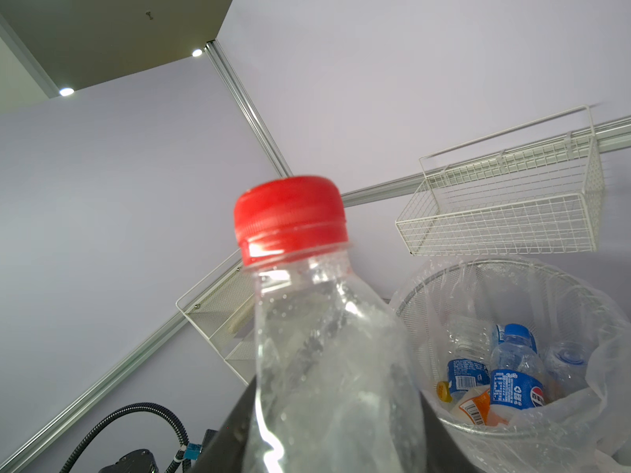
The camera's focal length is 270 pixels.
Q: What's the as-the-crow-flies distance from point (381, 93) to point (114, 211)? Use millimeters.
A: about 670 millimeters
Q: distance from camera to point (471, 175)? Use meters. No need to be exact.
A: about 0.50 meters
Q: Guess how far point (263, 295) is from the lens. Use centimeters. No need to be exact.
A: about 7 centimeters
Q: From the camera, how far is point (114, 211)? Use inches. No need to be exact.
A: about 26 inches
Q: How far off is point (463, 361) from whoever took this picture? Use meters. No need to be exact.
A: about 0.43 meters
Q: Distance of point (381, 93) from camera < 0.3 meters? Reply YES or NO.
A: NO
